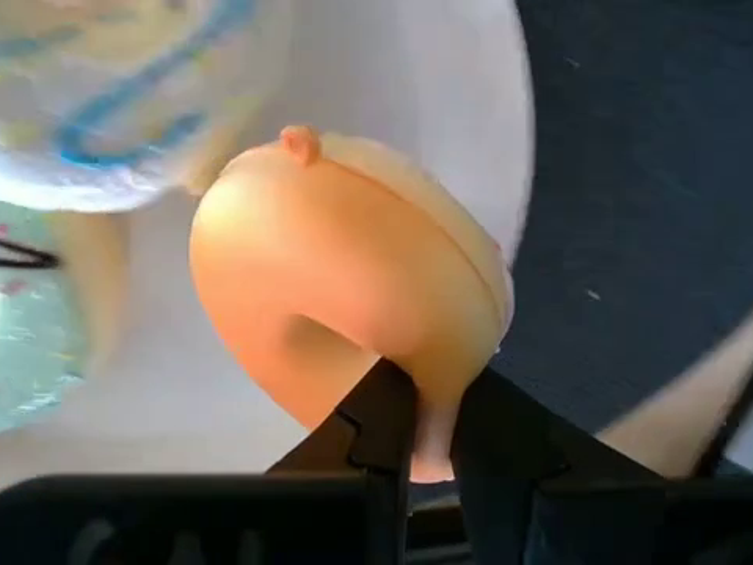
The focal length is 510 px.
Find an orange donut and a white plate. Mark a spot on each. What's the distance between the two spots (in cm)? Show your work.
Orange donut: at (350, 273), depth: about 8.3 cm
White plate: at (410, 79), depth: about 14.1 cm
Difference across the image: about 5.7 cm
Depth difference = 14.1 - 8.3 = 5.8 cm
Distance = sqrt(difference across the image^2 + depth difference^2) = sqrt(5.7^2 + 5.8^2) = 8.1 cm
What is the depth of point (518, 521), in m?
0.064
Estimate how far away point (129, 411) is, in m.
0.164
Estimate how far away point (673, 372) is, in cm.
23.9
